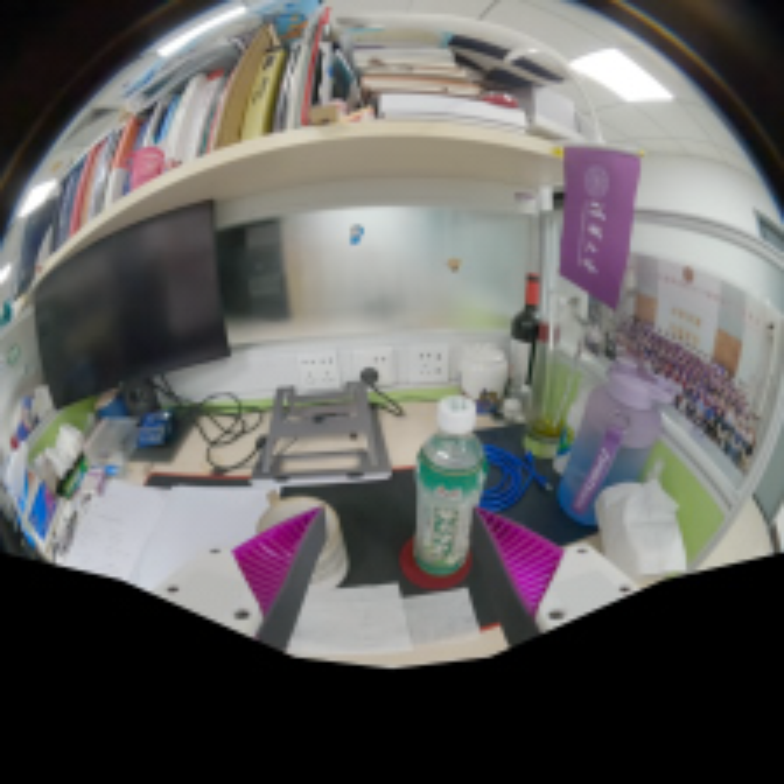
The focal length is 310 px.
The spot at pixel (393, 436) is 0.0 in above the table.
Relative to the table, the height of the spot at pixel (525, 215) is 15.9 in.
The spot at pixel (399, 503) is 0.0 in above the table.
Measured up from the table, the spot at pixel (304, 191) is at 17.7 in.
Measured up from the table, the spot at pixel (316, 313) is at 7.7 in.
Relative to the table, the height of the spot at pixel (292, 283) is 10.4 in.
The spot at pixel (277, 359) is 4.5 in above the table.
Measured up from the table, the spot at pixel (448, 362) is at 3.4 in.
